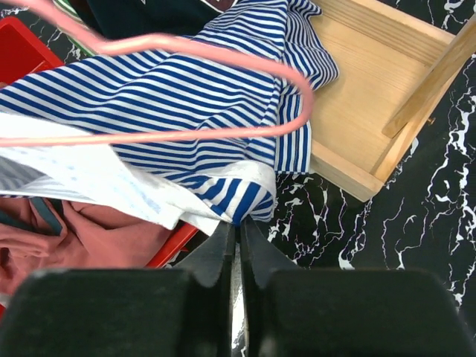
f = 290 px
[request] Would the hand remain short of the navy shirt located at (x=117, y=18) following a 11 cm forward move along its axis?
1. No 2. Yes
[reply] 2
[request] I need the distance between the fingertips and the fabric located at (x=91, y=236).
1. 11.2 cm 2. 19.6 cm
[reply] 2
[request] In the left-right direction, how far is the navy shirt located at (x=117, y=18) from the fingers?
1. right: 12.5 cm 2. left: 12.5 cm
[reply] 2
